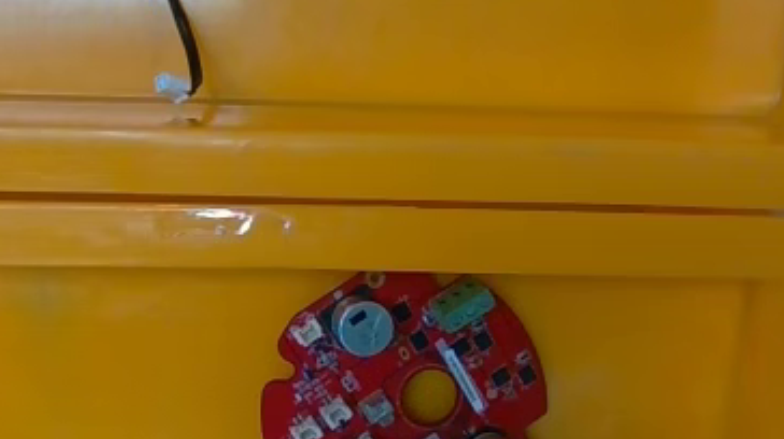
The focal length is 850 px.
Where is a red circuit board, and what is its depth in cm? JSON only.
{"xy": [313, 433], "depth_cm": 26.1}
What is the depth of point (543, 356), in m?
0.272
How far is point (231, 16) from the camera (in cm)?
24.1
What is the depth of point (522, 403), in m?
0.272
